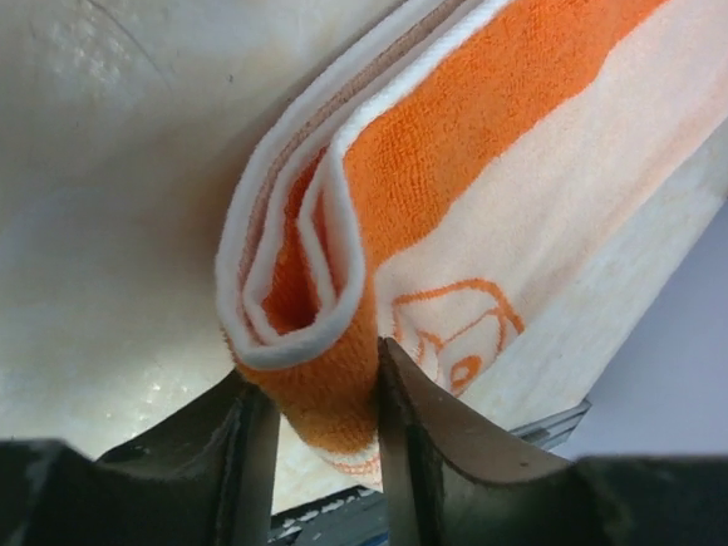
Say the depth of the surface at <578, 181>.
9.9 inches
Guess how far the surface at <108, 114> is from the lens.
3.8 inches
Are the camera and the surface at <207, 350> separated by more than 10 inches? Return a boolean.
false
